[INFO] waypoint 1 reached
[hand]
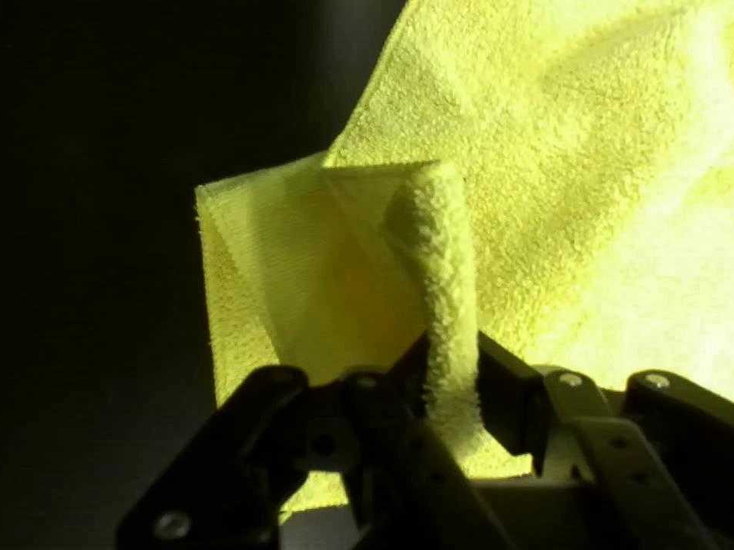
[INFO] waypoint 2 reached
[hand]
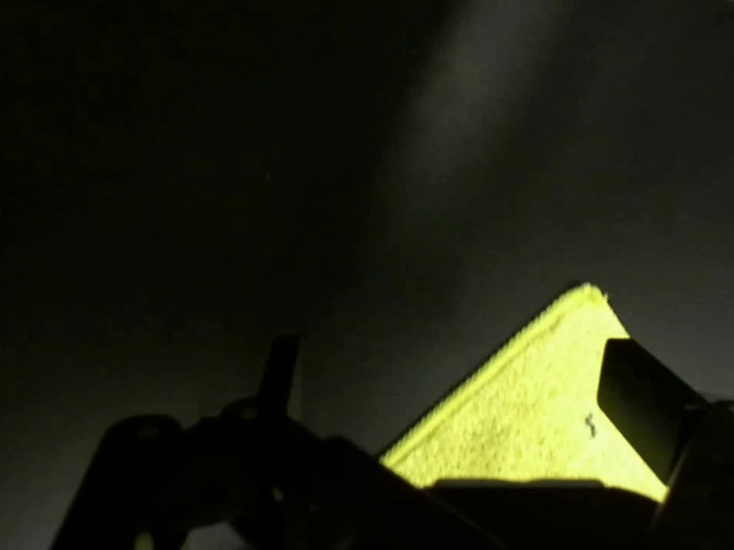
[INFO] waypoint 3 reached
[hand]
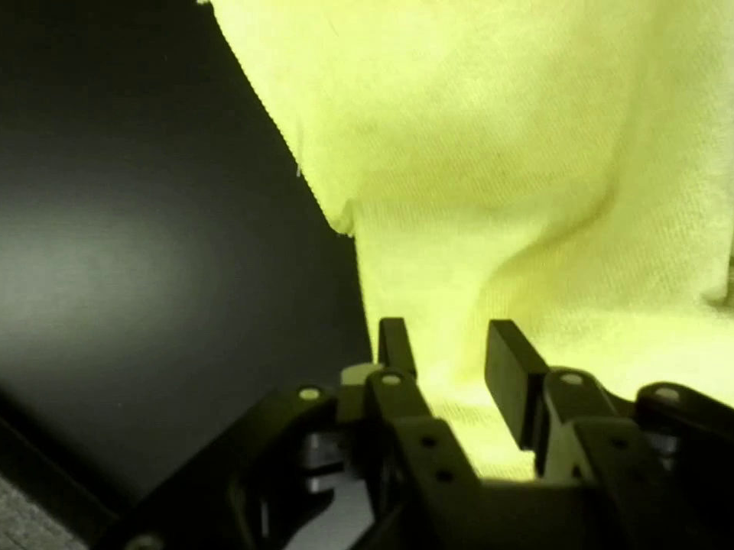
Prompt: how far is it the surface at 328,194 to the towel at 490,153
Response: About 2.8 inches.

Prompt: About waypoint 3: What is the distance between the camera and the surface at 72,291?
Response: About 10.9 inches.

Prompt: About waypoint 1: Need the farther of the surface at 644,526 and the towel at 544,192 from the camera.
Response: The towel at 544,192.

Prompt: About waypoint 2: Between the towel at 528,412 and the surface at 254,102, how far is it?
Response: About 6.4 inches.

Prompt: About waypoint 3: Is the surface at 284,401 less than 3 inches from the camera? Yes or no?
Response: No.

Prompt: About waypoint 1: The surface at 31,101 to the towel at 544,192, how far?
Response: About 8.4 inches.

